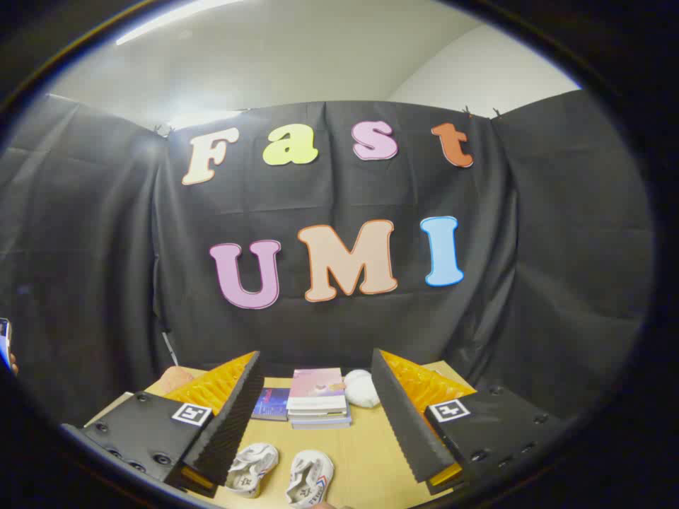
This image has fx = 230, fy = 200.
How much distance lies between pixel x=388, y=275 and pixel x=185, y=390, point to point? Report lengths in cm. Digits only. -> 86.2
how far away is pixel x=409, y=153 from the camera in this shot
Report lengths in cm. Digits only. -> 92.7
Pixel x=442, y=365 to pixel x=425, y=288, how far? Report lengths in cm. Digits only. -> 37.1
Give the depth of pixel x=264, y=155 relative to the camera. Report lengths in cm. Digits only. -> 92.5
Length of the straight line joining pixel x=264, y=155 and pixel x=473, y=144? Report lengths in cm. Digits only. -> 103.9
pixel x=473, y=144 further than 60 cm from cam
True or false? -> True
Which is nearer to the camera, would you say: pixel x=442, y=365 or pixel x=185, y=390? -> pixel x=185, y=390
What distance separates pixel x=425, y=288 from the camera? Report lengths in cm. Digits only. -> 88.5
